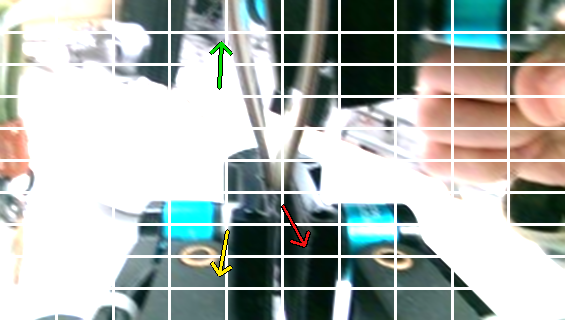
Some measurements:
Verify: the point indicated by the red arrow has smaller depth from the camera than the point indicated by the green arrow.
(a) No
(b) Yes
(b) Yes
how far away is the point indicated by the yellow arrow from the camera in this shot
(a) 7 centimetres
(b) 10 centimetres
(a) 7 centimetres
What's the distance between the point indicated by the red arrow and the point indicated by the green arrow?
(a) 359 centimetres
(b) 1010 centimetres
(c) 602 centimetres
(a) 359 centimetres
